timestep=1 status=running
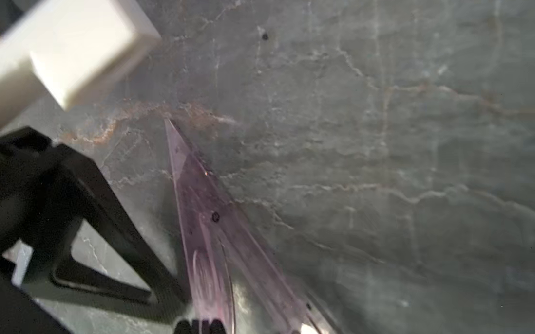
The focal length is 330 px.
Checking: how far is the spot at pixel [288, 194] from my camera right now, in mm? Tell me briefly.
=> The camera is 129 mm from the spot at pixel [288, 194].
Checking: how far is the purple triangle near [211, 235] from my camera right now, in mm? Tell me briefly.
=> Close to 145 mm.
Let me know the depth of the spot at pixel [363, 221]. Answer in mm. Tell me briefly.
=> Estimated at 115 mm.
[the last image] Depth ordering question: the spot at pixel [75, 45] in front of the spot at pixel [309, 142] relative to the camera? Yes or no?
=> yes
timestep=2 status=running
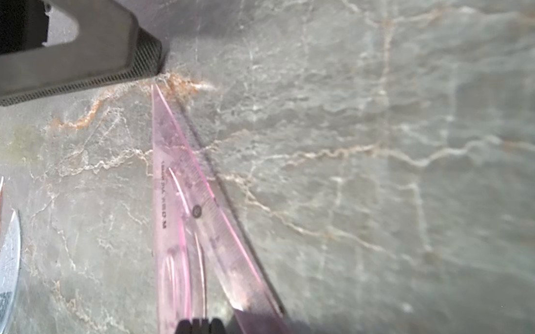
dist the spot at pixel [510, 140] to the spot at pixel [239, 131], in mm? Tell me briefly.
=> Around 65 mm, point to point.
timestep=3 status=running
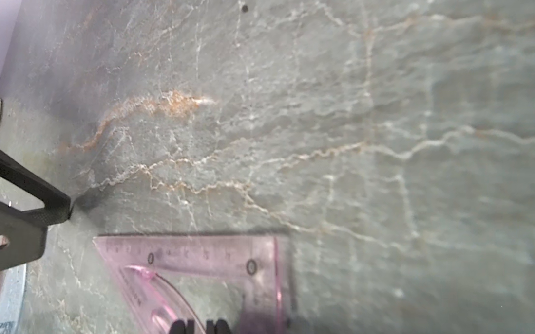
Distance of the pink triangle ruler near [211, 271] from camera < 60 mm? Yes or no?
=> no
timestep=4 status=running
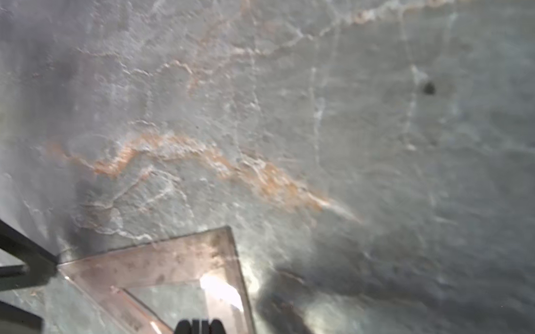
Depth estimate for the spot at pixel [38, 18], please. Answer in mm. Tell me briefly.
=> Close to 177 mm.
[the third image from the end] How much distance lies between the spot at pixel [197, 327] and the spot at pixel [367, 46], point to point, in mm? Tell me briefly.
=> 84 mm
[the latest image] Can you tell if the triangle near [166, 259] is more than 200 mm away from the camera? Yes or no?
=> no
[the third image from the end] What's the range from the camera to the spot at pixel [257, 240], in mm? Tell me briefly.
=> 100 mm from the camera.
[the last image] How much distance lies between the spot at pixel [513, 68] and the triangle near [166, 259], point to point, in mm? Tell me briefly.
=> Roughly 118 mm in a straight line.
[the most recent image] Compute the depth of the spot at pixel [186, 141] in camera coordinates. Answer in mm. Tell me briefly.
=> Roughly 124 mm from the viewpoint.
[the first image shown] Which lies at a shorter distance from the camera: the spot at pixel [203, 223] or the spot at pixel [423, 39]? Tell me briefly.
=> The spot at pixel [423, 39] is nearer.
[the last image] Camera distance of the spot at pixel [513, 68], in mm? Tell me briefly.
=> About 83 mm.
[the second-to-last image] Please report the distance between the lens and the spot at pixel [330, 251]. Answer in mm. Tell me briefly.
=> The spot at pixel [330, 251] sits about 90 mm away.
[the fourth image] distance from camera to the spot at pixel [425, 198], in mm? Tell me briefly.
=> Around 91 mm.
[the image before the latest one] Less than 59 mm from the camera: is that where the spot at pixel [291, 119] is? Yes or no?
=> no
